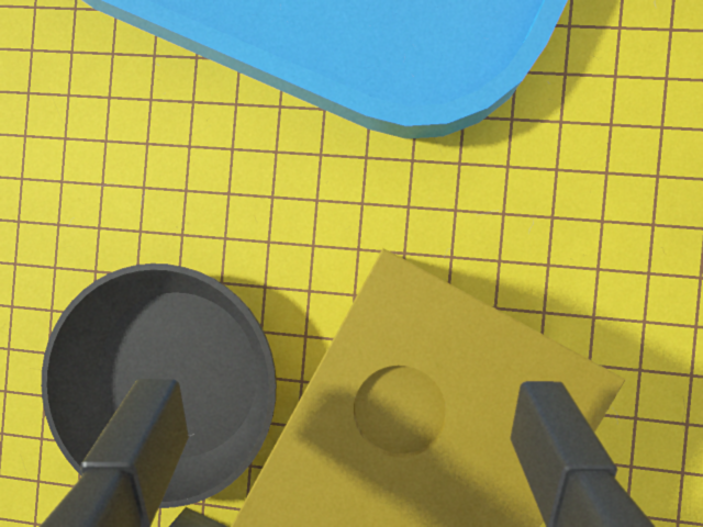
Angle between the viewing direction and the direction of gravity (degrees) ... 6 deg
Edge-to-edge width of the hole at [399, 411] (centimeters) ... 2.7 centimeters
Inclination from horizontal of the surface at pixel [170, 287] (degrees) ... 46 deg
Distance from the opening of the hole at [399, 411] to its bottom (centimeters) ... 0.3 centimeters
